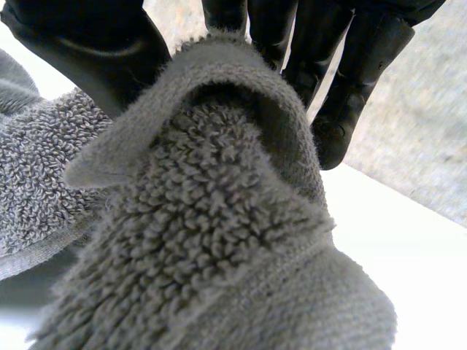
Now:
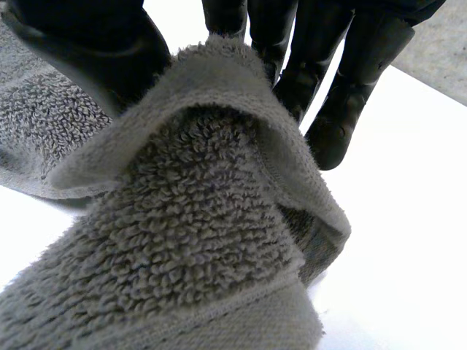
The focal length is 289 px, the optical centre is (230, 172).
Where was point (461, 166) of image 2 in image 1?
[350, 221]
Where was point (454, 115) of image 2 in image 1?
[342, 176]
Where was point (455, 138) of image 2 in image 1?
[344, 196]
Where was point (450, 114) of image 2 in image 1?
[339, 176]
